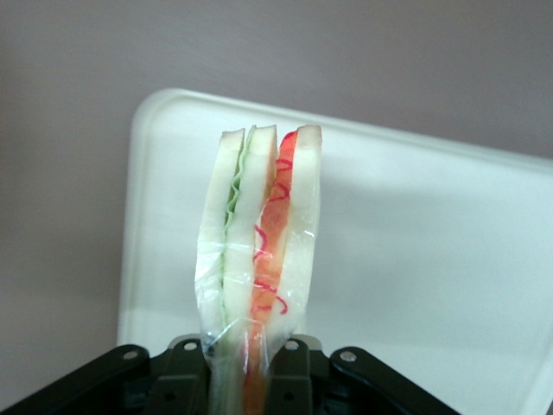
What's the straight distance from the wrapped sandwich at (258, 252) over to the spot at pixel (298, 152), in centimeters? 4.5
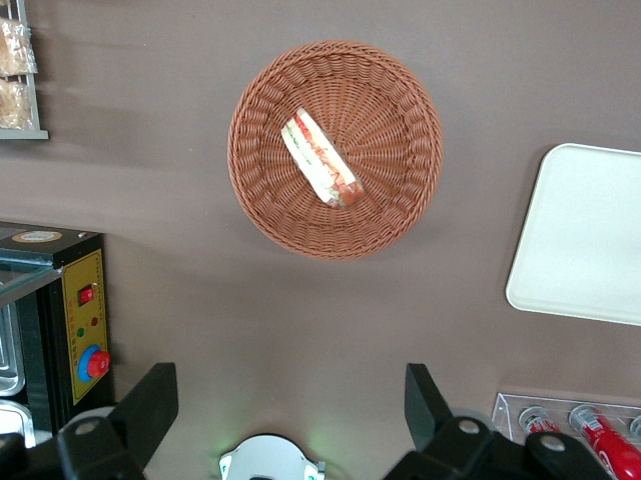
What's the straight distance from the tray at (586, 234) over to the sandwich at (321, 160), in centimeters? 43.2
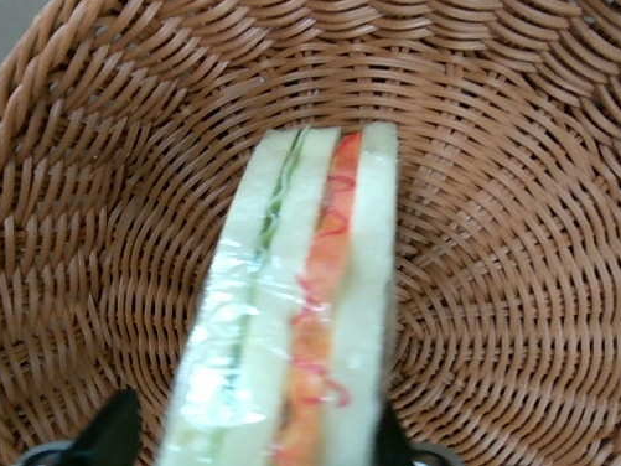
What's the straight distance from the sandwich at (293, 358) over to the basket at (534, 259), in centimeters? 11.2
